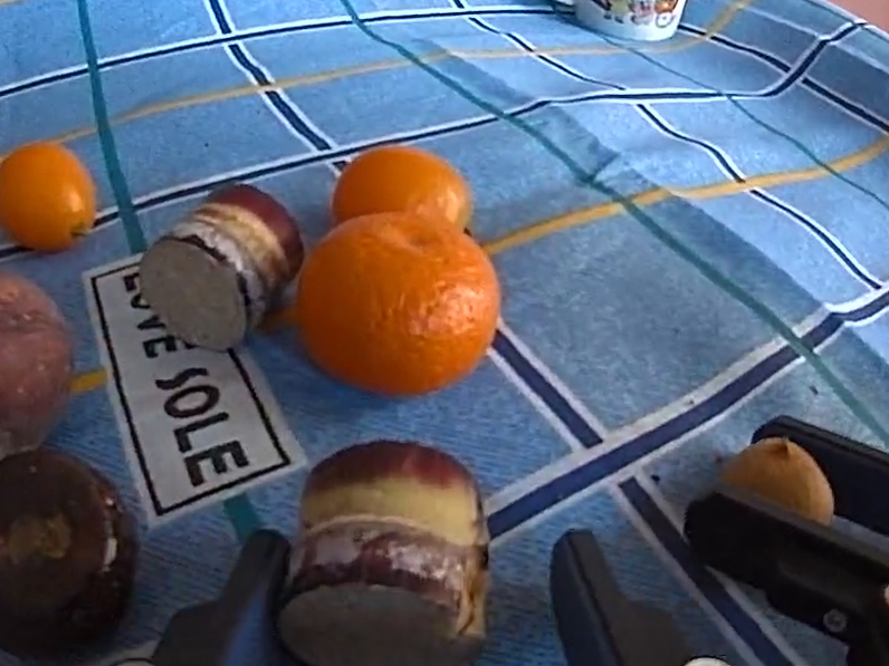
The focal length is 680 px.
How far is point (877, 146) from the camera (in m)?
0.305
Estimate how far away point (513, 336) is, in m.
0.180
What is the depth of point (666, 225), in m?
0.219
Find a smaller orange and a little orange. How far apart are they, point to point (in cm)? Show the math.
Smaller orange: pixel (46, 203), depth ~ 18.5 cm
Little orange: pixel (399, 299), depth ~ 14.1 cm
Offset across the image ~ 11.8 cm
Depth offset = 18.5 - 14.1 = 4.4 cm
Distance = sqrt(offset across the image**2 + depth offset**2) = sqrt(11.8**2 + 4.4**2) = 12.6 cm
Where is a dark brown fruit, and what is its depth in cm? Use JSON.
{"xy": [46, 536], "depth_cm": 10.2}
